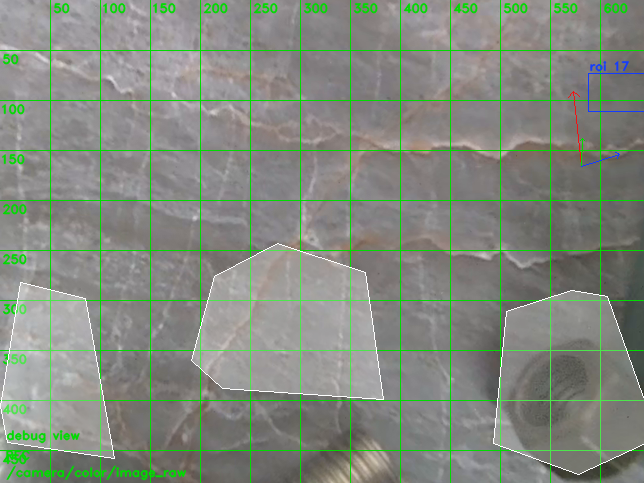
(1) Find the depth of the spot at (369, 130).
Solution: Depth: 11.6 cm.
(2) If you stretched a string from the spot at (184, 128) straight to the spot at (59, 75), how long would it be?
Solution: I'd say 2.6 cm.
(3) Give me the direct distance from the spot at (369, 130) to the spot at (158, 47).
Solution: It's about 4.6 cm.
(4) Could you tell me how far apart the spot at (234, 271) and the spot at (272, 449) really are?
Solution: approx 3.3 cm
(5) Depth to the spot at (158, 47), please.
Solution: Around 10.3 cm.
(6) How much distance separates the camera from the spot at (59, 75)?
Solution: The depth is 9.7 cm.
